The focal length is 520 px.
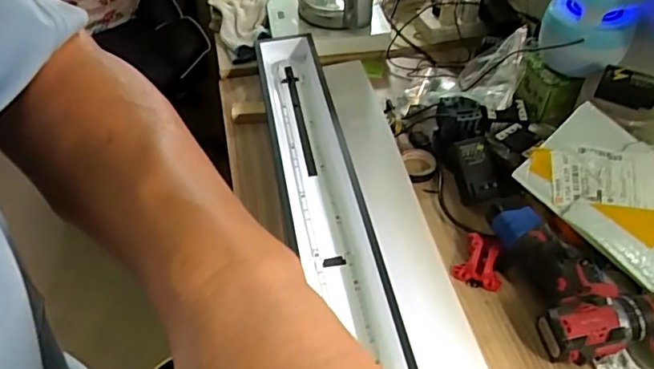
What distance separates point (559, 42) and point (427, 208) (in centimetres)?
31.5

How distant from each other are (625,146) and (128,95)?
2.035 ft

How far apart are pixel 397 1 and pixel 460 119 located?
0.456 metres

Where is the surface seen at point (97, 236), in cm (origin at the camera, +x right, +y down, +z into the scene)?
(-10.0, 2.3, 22.8)

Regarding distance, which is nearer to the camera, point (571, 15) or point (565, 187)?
point (565, 187)

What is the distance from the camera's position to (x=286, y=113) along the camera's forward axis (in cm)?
83.8

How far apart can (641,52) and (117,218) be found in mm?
796

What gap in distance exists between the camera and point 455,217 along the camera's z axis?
716mm

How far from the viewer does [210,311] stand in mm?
162

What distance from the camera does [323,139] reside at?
0.764 m

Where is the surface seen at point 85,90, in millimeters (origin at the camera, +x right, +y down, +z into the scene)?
(-111, -43, 240)

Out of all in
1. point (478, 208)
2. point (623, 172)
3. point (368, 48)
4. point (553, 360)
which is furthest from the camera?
point (368, 48)

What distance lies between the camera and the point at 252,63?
0.919 meters

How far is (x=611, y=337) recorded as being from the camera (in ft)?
1.778

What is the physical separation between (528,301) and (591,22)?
0.405 m

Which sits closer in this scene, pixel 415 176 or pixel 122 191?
pixel 122 191

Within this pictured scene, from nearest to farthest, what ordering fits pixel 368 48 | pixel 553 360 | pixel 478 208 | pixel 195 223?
pixel 195 223 < pixel 553 360 < pixel 478 208 < pixel 368 48

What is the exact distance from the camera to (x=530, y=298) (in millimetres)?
603

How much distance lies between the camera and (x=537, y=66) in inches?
32.27

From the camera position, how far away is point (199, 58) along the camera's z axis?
4.871ft

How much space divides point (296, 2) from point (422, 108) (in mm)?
340

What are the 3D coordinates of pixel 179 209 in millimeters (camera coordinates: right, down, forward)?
(-54, 9, 192)
